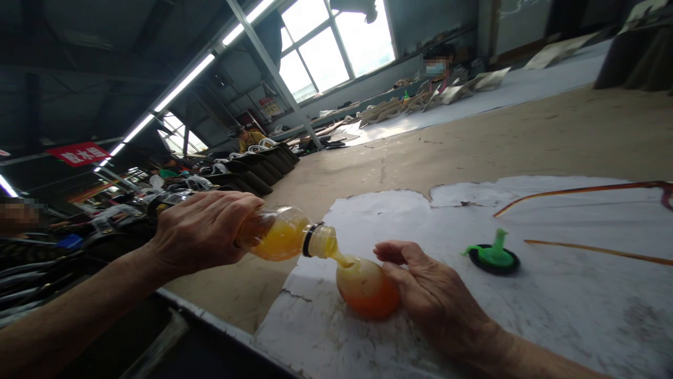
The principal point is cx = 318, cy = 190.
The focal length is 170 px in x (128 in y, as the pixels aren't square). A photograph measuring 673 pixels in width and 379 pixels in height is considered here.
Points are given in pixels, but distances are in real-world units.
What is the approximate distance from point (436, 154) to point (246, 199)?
0.537 metres

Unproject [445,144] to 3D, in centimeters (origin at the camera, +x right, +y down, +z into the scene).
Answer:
(38.8, -18.5, 51.4)

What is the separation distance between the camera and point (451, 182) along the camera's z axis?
1.149ft

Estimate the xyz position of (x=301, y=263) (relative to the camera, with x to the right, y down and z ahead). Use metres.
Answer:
(-0.030, 0.174, 0.299)

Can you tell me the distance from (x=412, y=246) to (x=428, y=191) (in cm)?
23.8

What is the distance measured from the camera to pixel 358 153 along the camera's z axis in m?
0.737

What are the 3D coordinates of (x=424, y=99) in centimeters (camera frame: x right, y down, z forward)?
(75.2, -85.3, 119.5)

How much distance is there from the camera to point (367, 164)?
2.000 feet

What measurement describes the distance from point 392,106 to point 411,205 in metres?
1.305

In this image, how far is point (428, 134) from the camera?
627 mm

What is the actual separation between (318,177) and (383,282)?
0.557 metres

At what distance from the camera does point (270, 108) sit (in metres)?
5.180

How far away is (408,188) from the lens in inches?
15.46

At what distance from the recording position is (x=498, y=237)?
163 millimetres

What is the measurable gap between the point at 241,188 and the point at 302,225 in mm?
570

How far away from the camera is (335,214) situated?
1.325ft

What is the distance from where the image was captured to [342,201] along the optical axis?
0.445 meters
